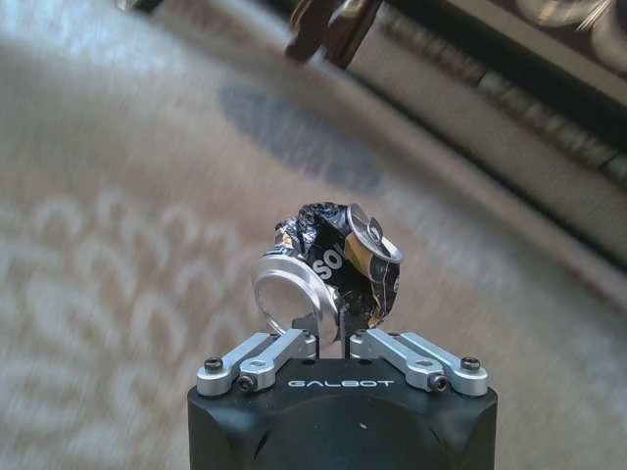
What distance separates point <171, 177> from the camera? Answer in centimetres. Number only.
39.9
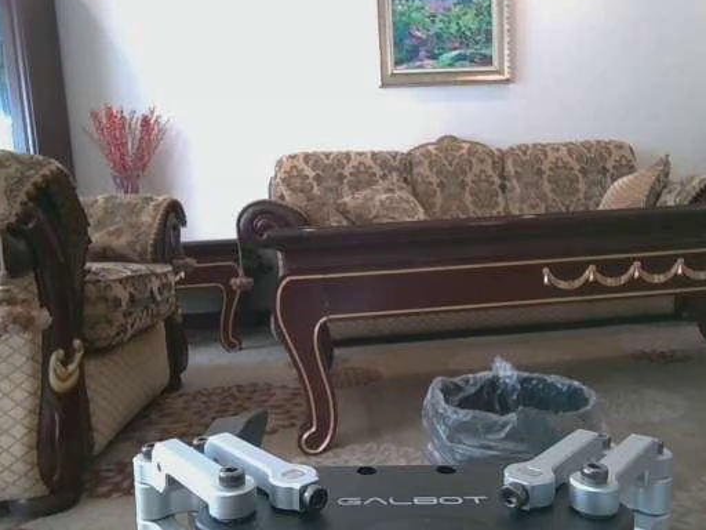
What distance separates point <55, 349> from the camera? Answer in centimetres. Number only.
101.0
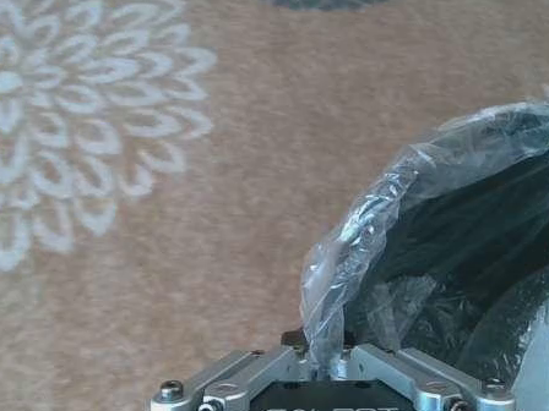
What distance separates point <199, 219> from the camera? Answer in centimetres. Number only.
48.0
